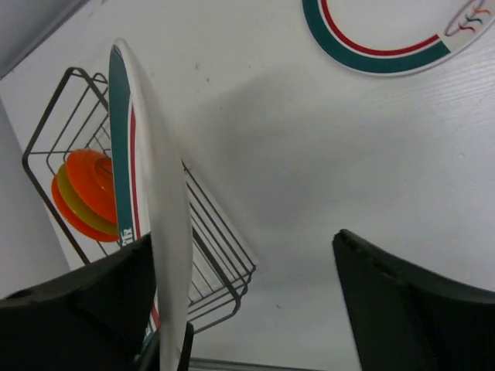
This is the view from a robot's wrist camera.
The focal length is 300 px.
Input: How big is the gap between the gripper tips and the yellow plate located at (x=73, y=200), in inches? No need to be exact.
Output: 15 in
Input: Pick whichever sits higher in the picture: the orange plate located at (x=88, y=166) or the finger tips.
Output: The orange plate located at (x=88, y=166)
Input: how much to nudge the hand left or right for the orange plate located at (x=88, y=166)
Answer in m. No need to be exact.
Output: Left by 0.24 m
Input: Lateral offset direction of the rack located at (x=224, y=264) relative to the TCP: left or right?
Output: Left
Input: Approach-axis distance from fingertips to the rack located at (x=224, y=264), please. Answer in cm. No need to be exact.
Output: 16 cm
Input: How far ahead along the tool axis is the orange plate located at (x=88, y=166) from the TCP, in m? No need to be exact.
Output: 0.25 m
